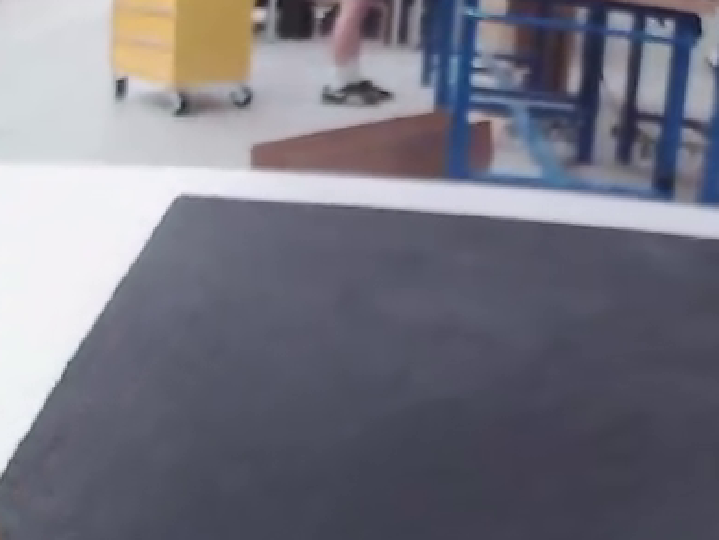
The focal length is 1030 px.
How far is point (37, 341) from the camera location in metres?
0.665

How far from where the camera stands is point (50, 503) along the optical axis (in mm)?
476

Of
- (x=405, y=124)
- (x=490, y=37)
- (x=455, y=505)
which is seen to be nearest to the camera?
(x=455, y=505)

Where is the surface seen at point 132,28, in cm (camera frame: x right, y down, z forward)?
(-118.2, -126.8, 504.8)

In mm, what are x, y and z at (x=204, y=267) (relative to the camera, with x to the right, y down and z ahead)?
(-122, -3, 799)

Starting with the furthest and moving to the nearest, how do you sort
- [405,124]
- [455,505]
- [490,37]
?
1. [490,37]
2. [405,124]
3. [455,505]

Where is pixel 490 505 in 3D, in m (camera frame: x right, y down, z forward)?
(0.066, 0.118, 0.503)

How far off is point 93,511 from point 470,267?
0.442m

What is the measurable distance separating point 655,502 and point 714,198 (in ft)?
8.954

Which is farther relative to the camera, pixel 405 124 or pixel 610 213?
pixel 405 124

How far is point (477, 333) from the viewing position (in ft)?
2.322

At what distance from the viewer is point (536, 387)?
0.635 metres

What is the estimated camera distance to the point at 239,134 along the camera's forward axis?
450.1 cm

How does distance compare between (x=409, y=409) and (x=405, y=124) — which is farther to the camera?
(x=405, y=124)

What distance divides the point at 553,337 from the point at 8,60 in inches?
251.88

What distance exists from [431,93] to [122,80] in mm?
1746

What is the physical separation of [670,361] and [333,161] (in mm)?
2357

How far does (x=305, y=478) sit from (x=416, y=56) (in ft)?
21.622

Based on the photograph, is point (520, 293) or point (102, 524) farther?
point (520, 293)

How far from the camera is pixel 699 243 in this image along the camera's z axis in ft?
3.121

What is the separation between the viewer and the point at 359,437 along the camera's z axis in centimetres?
56.1

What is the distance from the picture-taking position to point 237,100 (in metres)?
5.143

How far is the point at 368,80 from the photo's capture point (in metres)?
5.478
